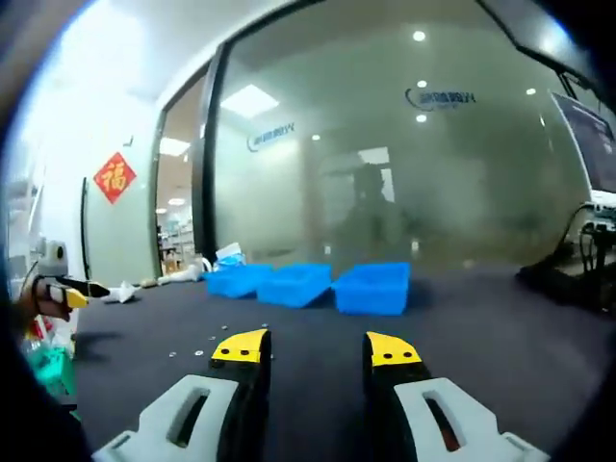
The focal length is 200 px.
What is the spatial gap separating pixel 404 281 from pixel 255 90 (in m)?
0.990

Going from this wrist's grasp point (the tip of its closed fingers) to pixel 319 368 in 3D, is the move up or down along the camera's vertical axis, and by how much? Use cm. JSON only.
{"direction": "down", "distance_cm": 8.0}

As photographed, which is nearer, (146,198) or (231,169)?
(231,169)

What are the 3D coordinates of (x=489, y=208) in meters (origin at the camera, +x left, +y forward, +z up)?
(-0.487, 0.422, 0.083)

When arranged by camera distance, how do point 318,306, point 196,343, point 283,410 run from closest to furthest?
point 283,410
point 196,343
point 318,306

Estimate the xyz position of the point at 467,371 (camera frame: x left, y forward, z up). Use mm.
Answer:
(-140, 120, -125)

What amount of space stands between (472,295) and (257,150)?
0.853m

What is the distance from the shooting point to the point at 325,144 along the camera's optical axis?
63.0 centimetres

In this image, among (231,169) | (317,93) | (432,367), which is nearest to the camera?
(432,367)

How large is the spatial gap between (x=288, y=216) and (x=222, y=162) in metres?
0.483

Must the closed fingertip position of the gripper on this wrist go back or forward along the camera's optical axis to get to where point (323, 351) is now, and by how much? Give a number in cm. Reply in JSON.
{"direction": "forward", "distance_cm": 8.5}

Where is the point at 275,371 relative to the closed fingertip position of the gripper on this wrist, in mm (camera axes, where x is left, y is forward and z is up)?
(55, 50, -84)

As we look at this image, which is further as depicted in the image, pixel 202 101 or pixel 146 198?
pixel 146 198

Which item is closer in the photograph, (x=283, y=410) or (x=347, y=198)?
(x=283, y=410)

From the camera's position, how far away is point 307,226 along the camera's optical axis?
27.22 inches

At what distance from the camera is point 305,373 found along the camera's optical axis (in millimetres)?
172

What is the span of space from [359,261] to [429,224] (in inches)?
9.53

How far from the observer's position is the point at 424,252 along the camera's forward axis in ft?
1.739

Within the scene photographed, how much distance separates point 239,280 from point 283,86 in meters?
0.780

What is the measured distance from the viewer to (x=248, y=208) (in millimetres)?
808

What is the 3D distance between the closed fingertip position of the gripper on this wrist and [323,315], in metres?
0.208

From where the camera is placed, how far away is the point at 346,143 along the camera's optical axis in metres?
0.600

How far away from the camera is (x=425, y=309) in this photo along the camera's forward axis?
0.920 feet

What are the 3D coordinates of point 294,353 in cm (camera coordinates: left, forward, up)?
(2.8, 21.2, -13.7)

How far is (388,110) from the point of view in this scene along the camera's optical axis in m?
0.524

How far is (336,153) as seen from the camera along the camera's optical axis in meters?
0.618

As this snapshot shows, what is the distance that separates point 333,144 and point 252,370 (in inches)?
26.15
